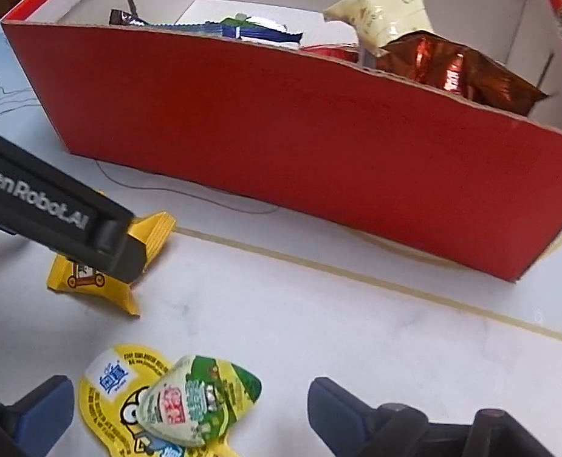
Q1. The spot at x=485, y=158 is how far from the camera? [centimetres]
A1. Depth: 16.0 cm.

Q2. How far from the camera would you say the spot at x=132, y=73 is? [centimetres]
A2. 18.5 cm or so.

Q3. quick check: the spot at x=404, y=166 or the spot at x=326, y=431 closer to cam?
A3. Looks like the spot at x=326, y=431.

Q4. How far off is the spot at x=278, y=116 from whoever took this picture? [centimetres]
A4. Roughly 18.2 cm from the viewpoint.

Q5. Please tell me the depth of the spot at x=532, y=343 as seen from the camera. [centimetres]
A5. The depth is 20.5 cm.

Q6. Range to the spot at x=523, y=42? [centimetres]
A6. It's roughly 27.6 cm from the lens.

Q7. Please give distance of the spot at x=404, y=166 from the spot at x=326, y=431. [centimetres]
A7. Somewhere around 11.1 cm.

